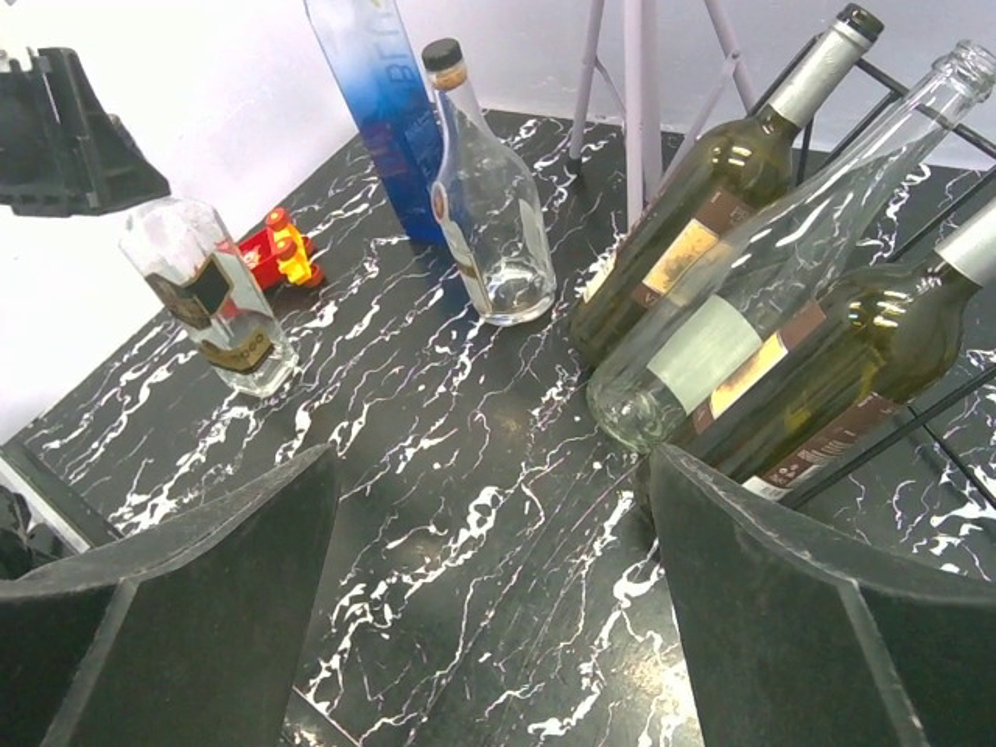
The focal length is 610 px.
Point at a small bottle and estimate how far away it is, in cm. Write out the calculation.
Location: (486, 198)
Endpoints: (423, 53), (535, 317)
Apparent size = √((535 − 423)² + (317 − 53)²) = 287 px
Actual size ≈ 24.9 cm
Distance = focal length × actual size ÷ apparent size = 610 × 24.9 ÷ 287 = 52.9 cm
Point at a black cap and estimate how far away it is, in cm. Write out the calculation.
Location: (444, 53)
Endpoints: (424, 60), (459, 49)
Apparent size = √((459 − 424)² + (60 − 49)²) = 37 px
Actual size ≈ 2.6 cm
Distance = focal length × actual size ÷ apparent size = 610 × 2.6 ÷ 37 = 42.9 cm
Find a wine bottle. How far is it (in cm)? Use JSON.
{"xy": [735, 171], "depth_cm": 40.4}
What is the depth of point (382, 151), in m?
0.633
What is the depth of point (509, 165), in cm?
49.6
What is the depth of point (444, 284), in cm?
66.6
